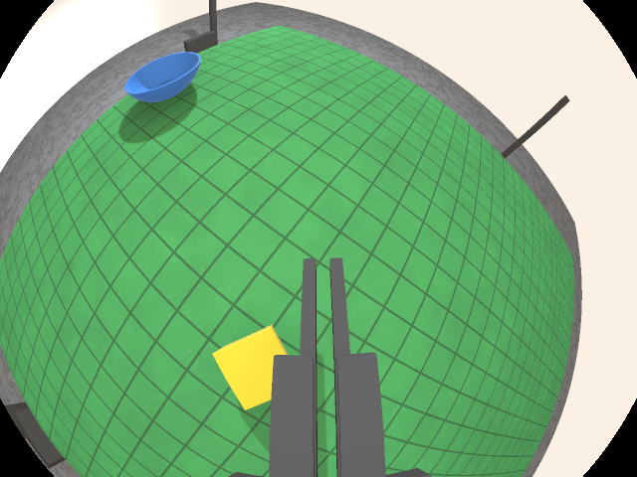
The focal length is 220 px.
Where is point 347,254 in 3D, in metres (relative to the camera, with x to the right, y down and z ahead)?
(0.025, 0.014, 0.189)

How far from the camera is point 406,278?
193 millimetres

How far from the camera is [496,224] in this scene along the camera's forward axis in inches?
9.97

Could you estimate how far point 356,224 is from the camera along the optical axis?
201mm

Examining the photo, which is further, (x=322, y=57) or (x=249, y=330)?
(x=322, y=57)

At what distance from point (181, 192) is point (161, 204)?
2.3 cm

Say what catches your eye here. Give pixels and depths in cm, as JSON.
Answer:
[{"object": "bowl", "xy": [162, 76], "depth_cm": 21.6}, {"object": "block", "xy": [251, 366], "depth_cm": 11.0}]

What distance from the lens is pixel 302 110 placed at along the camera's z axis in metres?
0.242

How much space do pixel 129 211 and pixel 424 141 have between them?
372mm

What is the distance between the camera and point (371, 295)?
7.13 inches

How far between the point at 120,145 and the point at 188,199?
0.484 feet

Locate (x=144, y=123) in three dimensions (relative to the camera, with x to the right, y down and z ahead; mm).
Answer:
(-222, -147, 195)

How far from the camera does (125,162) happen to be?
17.4cm

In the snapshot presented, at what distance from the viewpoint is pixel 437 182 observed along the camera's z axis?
0.248 meters

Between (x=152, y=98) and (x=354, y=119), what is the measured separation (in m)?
0.267

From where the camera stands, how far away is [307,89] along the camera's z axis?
0.261m

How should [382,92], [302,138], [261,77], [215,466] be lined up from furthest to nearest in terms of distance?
[382,92] → [261,77] → [302,138] → [215,466]

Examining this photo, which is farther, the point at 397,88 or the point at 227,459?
the point at 397,88
